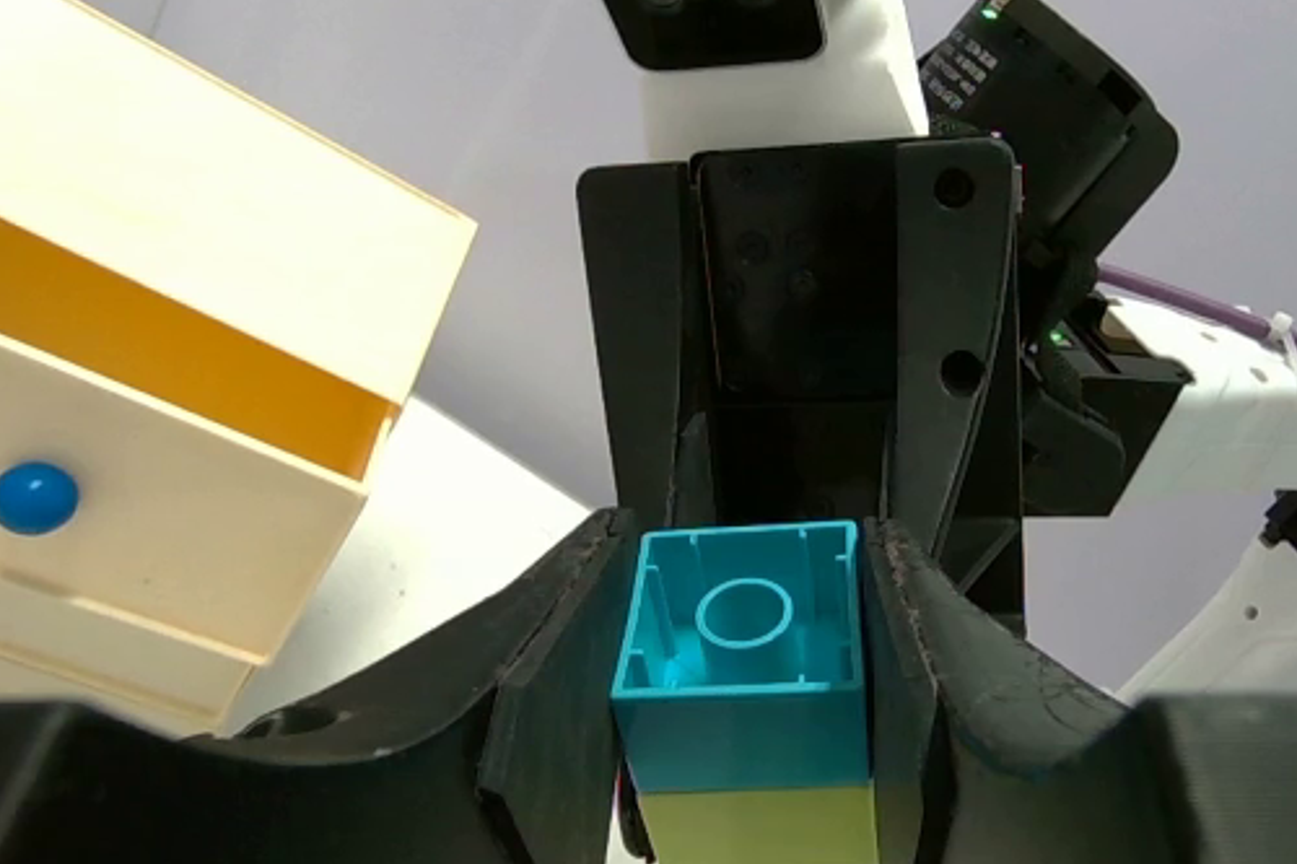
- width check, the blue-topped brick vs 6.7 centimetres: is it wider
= Nope
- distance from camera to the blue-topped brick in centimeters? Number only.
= 12.7
